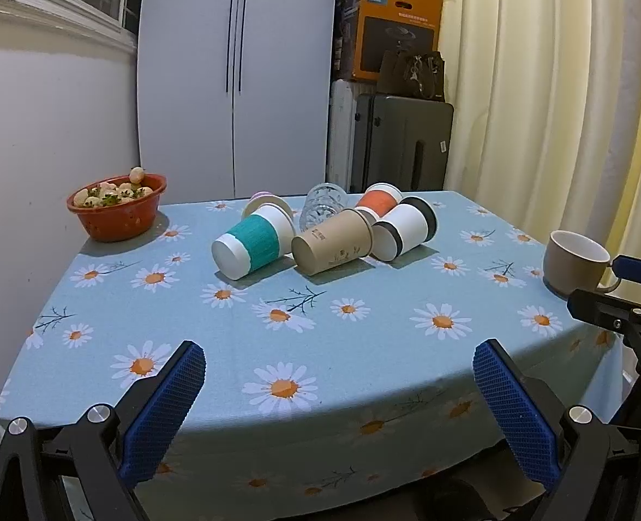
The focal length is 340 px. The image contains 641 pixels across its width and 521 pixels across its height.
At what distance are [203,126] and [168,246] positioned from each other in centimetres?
130.6

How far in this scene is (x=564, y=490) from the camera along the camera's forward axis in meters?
0.041

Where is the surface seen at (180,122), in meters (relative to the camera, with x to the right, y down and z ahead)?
(-0.716, -0.686, 1.495)

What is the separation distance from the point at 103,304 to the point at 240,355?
7.57 inches

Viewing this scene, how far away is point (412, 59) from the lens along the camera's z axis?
1.198 meters

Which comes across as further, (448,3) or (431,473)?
(448,3)

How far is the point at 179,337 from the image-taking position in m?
0.306

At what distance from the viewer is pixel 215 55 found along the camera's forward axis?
4.527 feet

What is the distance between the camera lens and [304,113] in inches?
64.78

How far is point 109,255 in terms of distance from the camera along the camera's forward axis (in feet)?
1.449

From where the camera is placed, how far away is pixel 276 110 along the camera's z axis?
1604 mm

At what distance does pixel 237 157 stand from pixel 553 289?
1598 mm

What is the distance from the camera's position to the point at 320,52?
150.3 centimetres

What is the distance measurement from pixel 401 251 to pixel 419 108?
1065 millimetres

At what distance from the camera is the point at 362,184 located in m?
1.532

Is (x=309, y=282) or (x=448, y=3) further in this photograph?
(x=448, y=3)

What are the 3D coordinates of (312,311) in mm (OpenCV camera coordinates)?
(-9, 54, 359)

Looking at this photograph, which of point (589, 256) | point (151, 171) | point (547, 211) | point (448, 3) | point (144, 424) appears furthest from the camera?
point (151, 171)

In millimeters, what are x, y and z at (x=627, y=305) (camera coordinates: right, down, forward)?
(160, 26, 121)

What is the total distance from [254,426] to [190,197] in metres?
1.673

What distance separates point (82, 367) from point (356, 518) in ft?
1.691

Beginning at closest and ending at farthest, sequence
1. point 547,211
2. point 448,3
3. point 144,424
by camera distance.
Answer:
point 144,424 < point 547,211 < point 448,3

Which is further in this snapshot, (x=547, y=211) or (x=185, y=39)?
(x=185, y=39)
